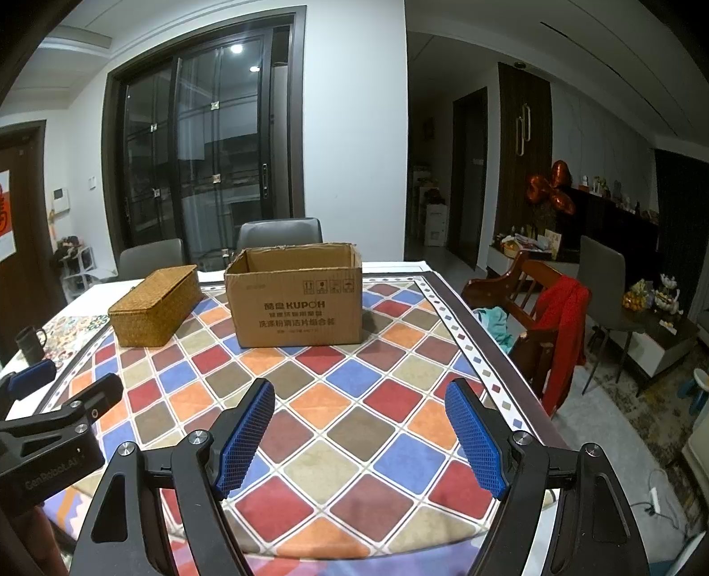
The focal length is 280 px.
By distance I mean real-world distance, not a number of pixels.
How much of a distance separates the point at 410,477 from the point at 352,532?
0.308 ft

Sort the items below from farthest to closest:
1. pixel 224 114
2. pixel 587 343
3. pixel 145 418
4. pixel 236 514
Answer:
pixel 587 343 > pixel 224 114 > pixel 145 418 > pixel 236 514

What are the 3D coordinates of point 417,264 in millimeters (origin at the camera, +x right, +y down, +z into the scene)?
(210, -81, 911)

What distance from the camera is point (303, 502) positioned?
22.6 cm

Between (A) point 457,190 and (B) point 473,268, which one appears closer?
(B) point 473,268

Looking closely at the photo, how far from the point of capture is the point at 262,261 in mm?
560

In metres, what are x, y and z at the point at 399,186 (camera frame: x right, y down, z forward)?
(0.259, -0.596, 1.526)

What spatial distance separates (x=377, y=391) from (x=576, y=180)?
3.270 meters

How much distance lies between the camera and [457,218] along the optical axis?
3.386m

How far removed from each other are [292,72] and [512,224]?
230.9 cm

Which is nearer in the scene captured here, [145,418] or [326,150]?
[145,418]

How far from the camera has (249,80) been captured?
50.02 inches

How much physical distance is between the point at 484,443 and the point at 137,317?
61.7 centimetres

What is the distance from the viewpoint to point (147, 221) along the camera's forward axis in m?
1.623

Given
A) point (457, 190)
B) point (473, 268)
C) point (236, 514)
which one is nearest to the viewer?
point (236, 514)

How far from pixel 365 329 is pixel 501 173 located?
2415 mm

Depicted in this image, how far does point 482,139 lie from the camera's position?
251.5 cm

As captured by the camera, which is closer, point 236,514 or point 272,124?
point 236,514

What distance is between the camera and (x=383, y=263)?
91.4cm

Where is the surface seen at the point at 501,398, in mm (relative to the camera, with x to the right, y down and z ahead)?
(226, 166, 355)

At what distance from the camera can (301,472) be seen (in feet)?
0.861

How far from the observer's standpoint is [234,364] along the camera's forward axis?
44.4 cm
